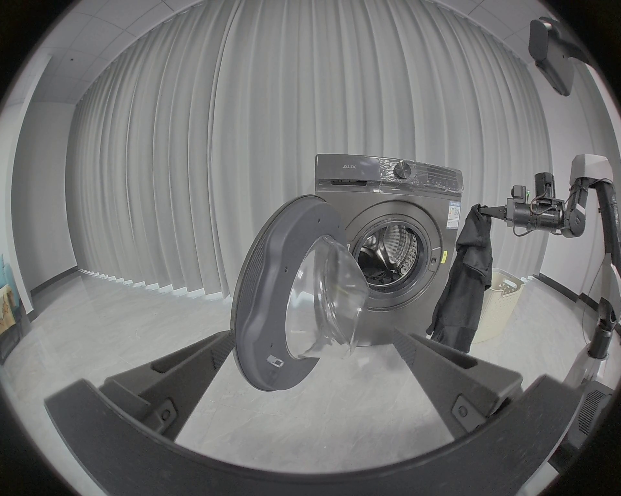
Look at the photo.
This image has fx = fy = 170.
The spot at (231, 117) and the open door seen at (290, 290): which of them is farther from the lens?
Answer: the spot at (231, 117)
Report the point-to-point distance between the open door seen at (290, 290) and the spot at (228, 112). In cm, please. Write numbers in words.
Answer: one hundred thirteen centimetres
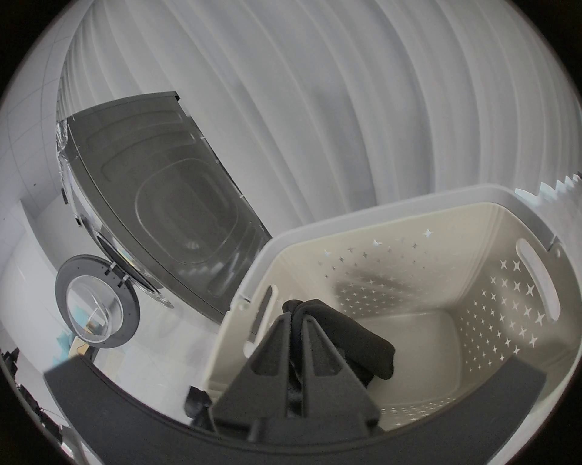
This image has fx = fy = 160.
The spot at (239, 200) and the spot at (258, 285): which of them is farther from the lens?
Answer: the spot at (239, 200)
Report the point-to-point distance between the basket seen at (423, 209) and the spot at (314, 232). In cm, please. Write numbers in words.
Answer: sixteen centimetres
